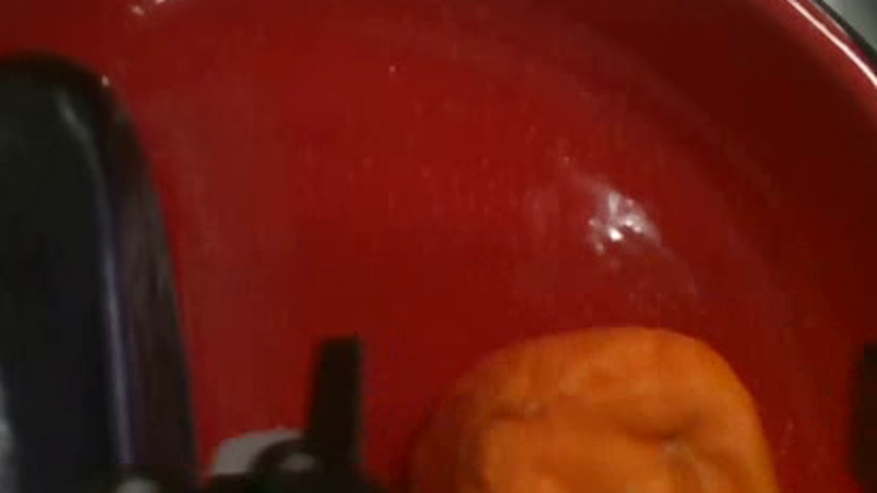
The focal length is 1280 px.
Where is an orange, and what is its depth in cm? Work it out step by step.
Location: (608, 449)
Edge pixels: (413, 457), (769, 457)
Span in the image = 769 − 413 = 356 px
Physical span ≈ 6.1 cm
Depth = focal length × physical span / span in the image = 1280 × 6.1 / 356 = 21.9 cm
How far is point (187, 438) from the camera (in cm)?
22.7
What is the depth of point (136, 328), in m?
0.218
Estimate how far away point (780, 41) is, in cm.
22.7
